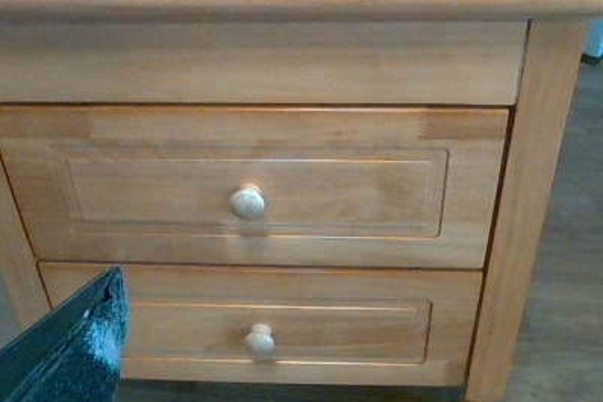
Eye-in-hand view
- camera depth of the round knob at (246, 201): 44.0 centimetres
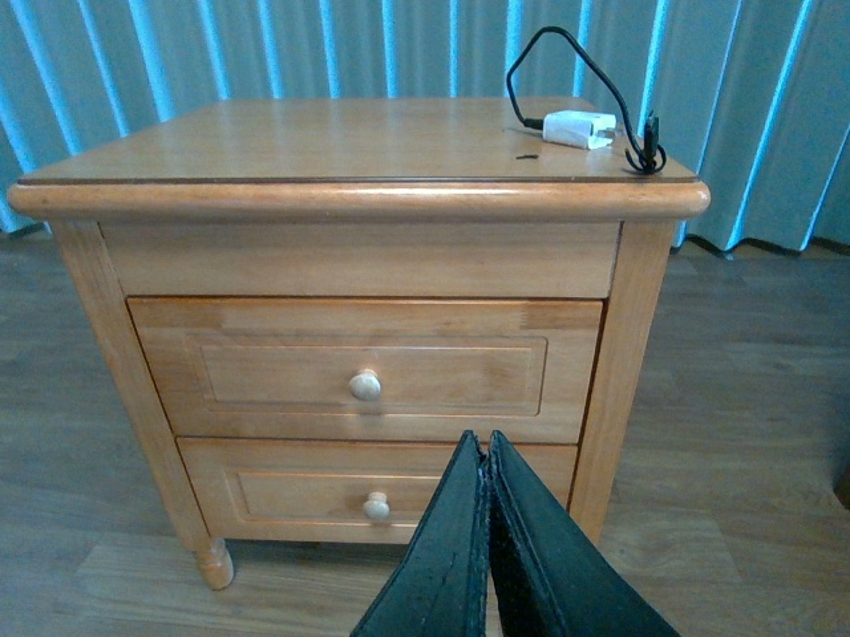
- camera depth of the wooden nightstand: 39.8 centimetres
